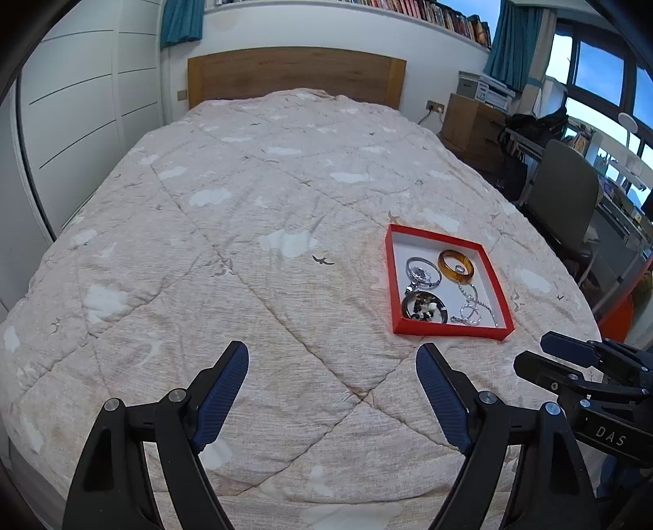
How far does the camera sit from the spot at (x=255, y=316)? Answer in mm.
The spot at (x=255, y=316) sits about 326 millimeters away.
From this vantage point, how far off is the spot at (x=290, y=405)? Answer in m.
The depth is 0.257 meters.
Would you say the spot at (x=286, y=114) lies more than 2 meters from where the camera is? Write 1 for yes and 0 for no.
0
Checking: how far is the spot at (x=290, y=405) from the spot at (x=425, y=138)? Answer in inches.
About 50.2 inches apart.
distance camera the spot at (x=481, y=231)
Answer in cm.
I'd say 53.7 centimeters.
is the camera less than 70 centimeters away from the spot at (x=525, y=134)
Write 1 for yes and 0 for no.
0
